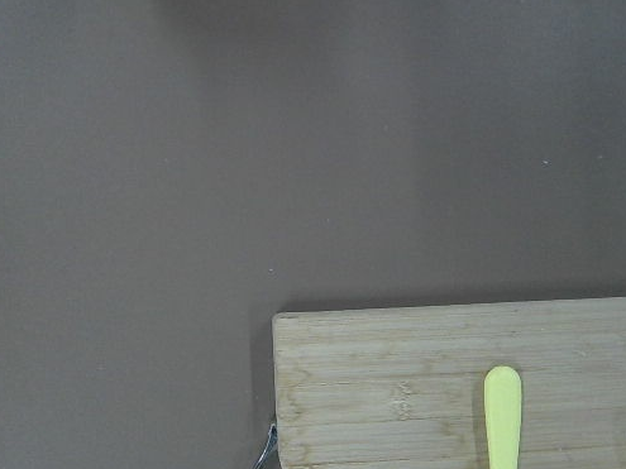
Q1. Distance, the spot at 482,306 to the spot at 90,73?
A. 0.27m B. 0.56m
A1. A.

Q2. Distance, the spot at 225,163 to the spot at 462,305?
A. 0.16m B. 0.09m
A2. A.

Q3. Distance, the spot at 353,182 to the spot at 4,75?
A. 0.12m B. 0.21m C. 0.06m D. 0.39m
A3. B.

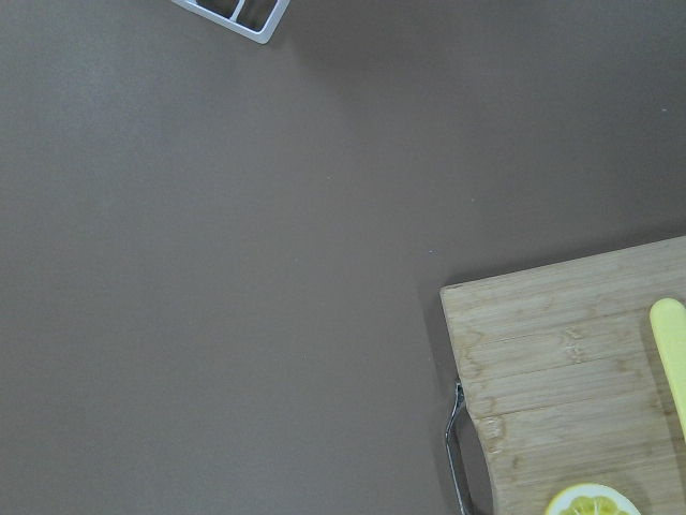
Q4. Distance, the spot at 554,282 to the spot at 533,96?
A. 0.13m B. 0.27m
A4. A.

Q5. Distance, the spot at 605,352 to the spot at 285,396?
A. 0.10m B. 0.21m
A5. B.

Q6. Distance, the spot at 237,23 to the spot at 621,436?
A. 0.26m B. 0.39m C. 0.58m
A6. B.

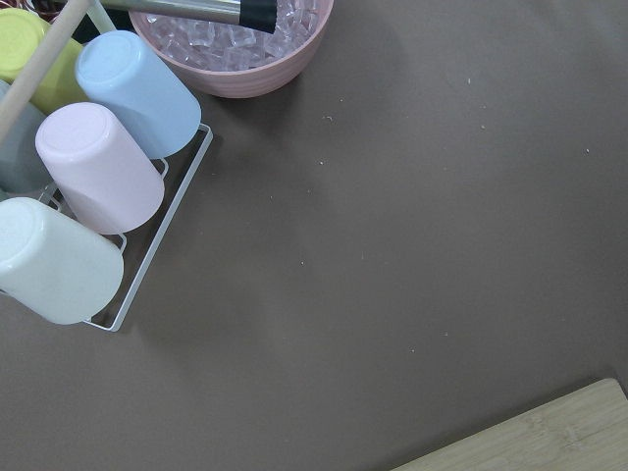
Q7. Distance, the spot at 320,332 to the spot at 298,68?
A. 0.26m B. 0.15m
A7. A.

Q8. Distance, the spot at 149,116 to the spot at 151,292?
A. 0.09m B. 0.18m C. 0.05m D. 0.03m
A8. B.

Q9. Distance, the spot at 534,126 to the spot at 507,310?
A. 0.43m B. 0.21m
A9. B.

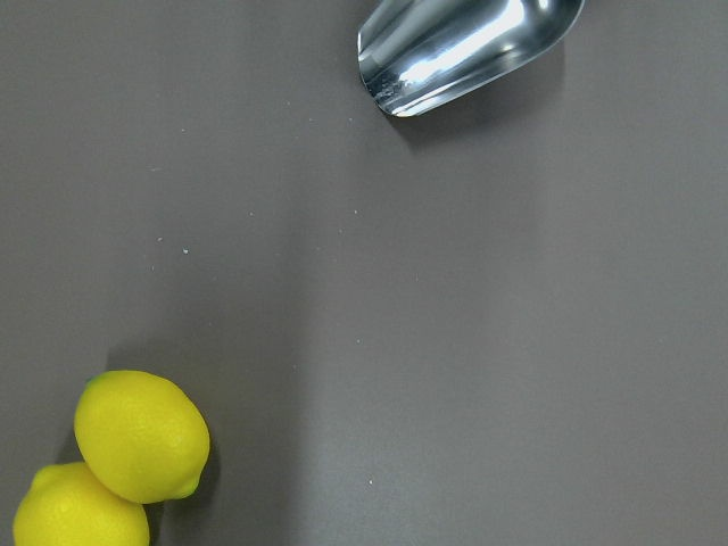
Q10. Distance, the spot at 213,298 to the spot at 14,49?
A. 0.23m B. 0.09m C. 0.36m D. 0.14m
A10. A.

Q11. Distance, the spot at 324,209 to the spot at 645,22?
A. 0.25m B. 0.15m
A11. A.

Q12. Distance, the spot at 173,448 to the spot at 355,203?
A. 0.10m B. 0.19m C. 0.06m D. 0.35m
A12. B.

